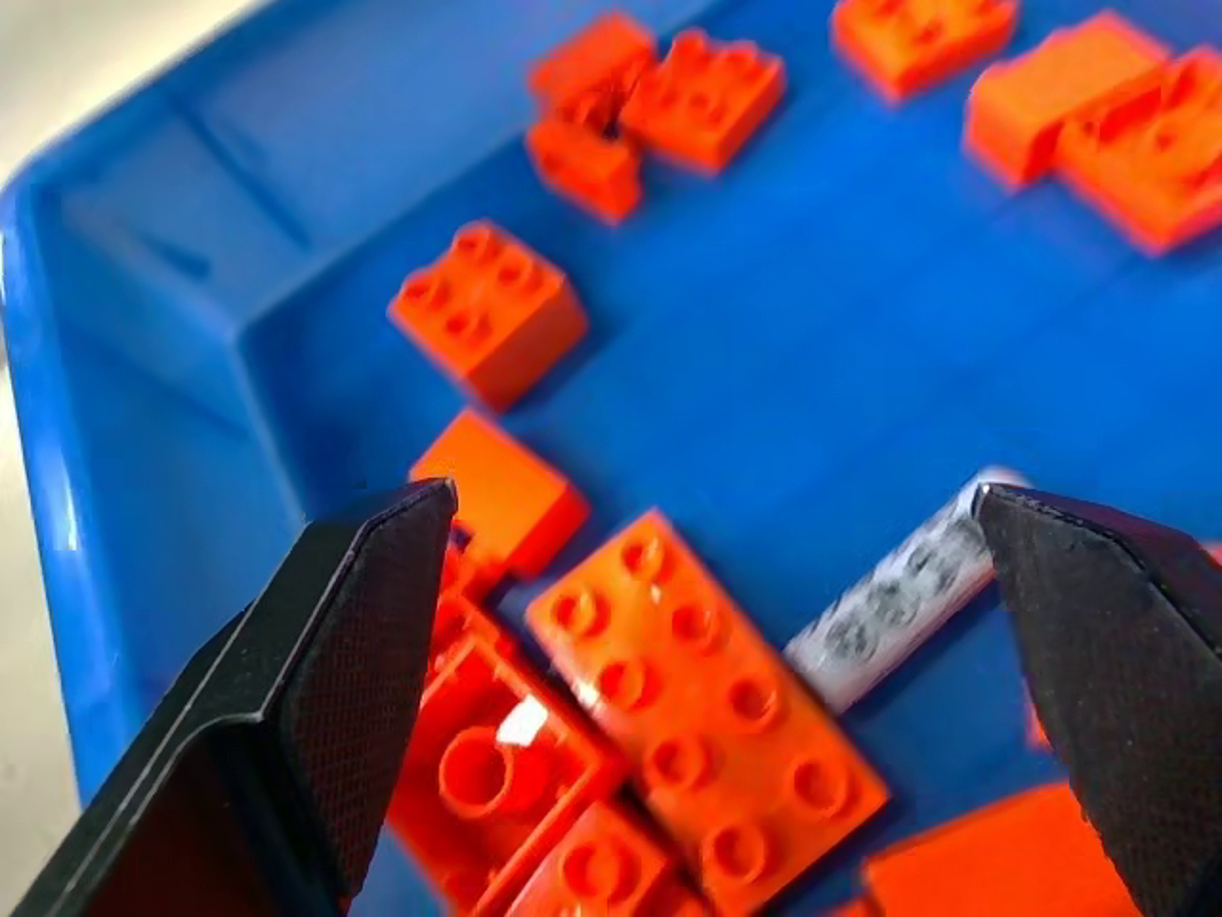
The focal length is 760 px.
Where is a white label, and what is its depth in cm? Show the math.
Location: (846, 650)
Opposite edges: (890, 552), (948, 618)
Size in pixels = √((948 - 890)² + (618 - 552)²) = 88 px
Actual size ≈ 1.4 cm
Distance from the camera = focal length · actual size / size in pixels = 760 · 1.4 / 88 = 12.1 cm
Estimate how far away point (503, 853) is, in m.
0.114
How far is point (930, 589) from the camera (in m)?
0.123
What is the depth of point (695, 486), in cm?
15.0
